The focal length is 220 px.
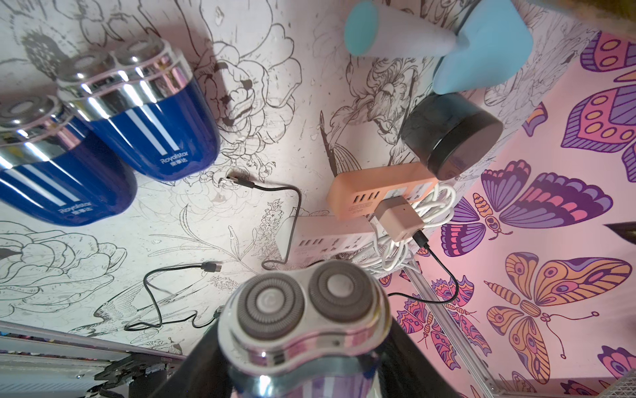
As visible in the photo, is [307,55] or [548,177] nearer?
[307,55]

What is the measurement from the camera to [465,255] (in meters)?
0.611

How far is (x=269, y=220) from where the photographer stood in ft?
0.885

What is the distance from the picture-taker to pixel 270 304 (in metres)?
0.067

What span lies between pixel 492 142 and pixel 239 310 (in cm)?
27.1

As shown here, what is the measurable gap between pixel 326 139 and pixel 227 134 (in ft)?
0.299

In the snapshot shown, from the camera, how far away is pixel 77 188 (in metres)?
0.120

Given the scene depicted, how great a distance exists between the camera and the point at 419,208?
0.418 metres

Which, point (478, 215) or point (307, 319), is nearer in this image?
point (307, 319)

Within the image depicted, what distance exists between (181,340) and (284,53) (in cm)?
51.2

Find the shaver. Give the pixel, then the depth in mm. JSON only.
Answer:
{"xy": [303, 310], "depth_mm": 66}

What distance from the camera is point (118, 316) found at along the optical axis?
286mm

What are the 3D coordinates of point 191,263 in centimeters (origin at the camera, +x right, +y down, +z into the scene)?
(-13.9, 7.7, 26.9)

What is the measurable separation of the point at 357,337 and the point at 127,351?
1.585 ft

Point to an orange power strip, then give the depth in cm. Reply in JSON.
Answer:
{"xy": [358, 192], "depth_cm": 24.9}

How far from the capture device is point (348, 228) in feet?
1.065

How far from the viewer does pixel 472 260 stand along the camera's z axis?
0.599 m

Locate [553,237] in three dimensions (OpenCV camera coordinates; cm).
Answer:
(45.7, 7.3, 41.4)

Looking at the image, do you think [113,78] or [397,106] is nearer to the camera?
[113,78]

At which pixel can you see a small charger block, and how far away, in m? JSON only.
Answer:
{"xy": [398, 217], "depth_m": 0.270}
